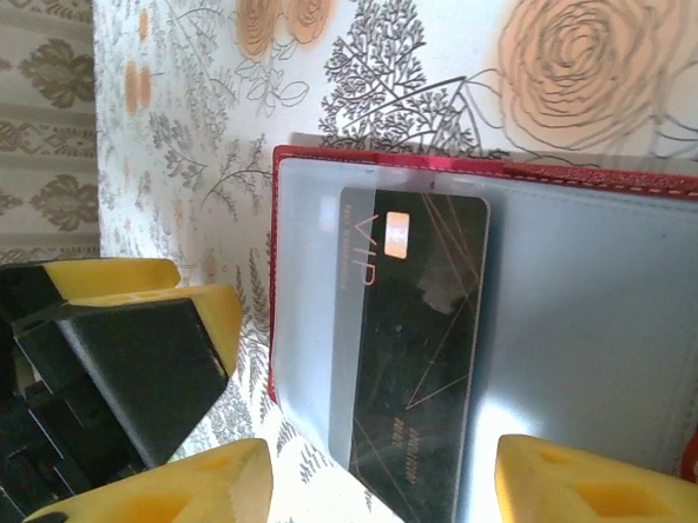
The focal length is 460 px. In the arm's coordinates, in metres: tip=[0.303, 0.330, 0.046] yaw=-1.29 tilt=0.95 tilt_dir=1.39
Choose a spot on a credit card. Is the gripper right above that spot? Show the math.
Credit card: pixel (410, 355)
Spot straight below the gripper: (466, 426)
Gap right in the image: about -0.019 m
Gap up in the image: about 0.015 m
Image right, in the arm's axes = (cos(yaw), sin(yaw)) = (cos(-1.29), sin(-1.29)) = (0.277, -0.961)
Image up, in the arm's axes = (-sin(yaw), cos(yaw)) = (0.961, 0.277)
Move = gap right * image right + gap up * image up = -0.019 * (0.277, -0.961) + 0.015 * (0.961, 0.277) = (0.009, 0.022) m
Target = tip + move = (0.303, 0.330) + (0.009, 0.022) = (0.312, 0.352) m
Distance to move = sqrt(0.009^2 + 0.022^2) = 0.024 m
Lined up (within 0.02 m)? 0.024 >= 0.02, so no
